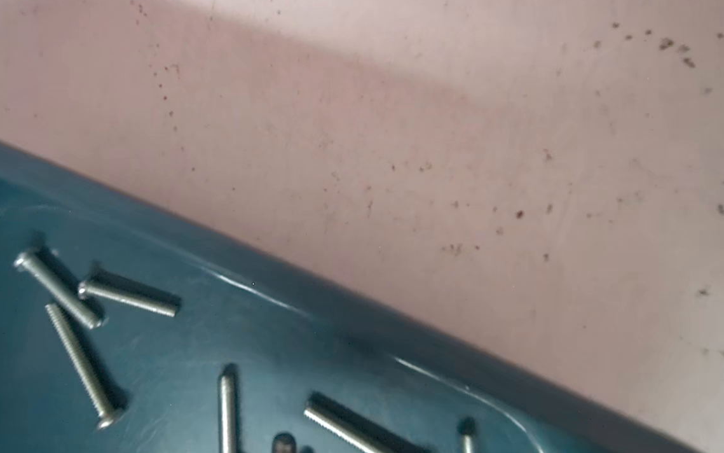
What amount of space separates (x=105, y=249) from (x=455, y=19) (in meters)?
0.132

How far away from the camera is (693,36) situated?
5.73 inches

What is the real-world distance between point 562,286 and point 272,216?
9.1 centimetres

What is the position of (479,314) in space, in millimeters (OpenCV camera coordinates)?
(35, 26, 138)

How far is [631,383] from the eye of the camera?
14.1cm

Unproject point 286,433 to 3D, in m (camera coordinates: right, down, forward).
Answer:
(-0.025, 0.063, 0.135)

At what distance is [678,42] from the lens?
14.5cm

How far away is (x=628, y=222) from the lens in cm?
14.2

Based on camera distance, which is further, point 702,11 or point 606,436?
point 702,11

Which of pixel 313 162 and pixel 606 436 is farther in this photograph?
pixel 313 162

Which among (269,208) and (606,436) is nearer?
(606,436)

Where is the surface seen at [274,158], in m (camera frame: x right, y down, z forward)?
(-0.029, -0.020, 0.136)

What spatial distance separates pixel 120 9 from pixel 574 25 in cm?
14.4

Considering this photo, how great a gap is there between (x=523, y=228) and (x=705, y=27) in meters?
0.076

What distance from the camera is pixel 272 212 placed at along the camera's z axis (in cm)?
13.5

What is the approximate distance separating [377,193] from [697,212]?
0.094 meters

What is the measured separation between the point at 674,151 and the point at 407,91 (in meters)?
0.080

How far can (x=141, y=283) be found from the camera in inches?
5.19

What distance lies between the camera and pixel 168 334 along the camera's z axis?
5.22 inches

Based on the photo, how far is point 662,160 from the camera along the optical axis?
143 millimetres

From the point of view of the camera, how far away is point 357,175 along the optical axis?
0.451ft
